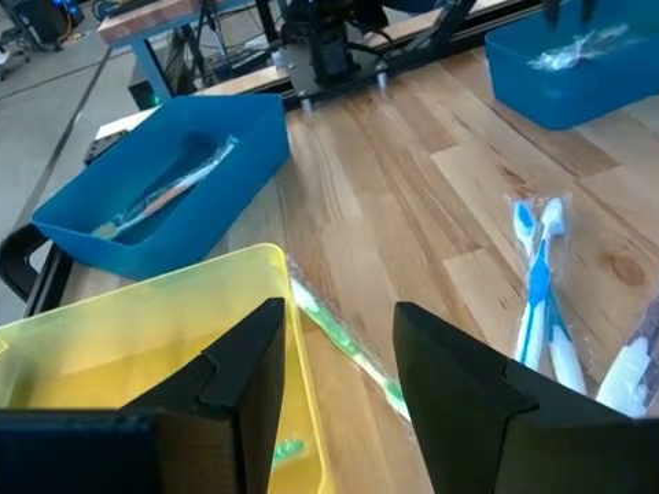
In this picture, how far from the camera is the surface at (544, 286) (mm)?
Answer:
306 mm
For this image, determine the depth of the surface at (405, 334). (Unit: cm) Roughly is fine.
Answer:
10 cm
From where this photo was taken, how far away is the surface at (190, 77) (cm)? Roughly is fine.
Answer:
229 cm
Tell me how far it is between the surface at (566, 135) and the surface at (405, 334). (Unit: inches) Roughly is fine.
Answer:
17 in
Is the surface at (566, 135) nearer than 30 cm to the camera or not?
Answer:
No
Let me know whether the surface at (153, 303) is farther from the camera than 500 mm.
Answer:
No
